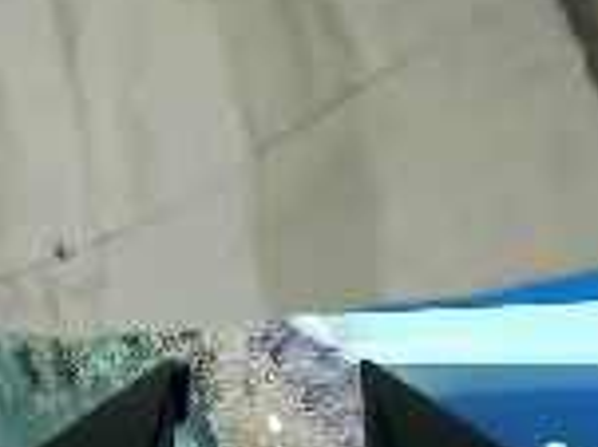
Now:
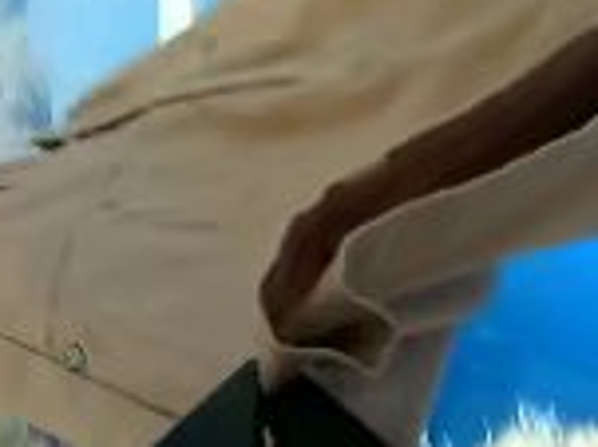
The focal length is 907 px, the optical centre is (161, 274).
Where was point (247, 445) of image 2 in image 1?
on the gripper
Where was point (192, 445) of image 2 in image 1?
on the gripper
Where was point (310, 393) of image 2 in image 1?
on the gripper
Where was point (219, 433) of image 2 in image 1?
on the gripper
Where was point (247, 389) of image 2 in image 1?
on the gripper
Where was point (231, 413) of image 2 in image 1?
on the gripper
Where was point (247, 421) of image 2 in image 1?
on the gripper
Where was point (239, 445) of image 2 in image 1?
on the gripper
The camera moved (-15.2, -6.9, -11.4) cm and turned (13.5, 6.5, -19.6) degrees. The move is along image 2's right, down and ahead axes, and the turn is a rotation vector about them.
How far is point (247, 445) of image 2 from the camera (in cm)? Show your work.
In image 1: it moves with the camera, so can't triangulate
Depth by eye: about 12.6 cm
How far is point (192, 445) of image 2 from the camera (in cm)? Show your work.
In image 1: it moves with the camera, so can't triangulate
Depth by eye: about 12.5 cm
